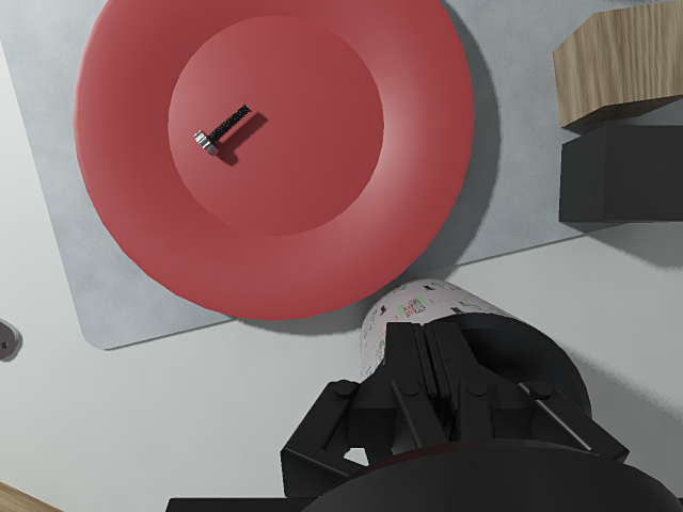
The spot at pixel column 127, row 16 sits 22 cm from the camera.
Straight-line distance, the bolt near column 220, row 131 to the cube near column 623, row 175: 20 cm.
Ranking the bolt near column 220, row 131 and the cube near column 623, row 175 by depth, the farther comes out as the bolt.
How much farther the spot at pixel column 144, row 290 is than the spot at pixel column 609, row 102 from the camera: 5 cm.
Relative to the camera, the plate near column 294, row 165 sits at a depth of 24 cm.
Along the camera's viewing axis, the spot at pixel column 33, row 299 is 25 cm out.
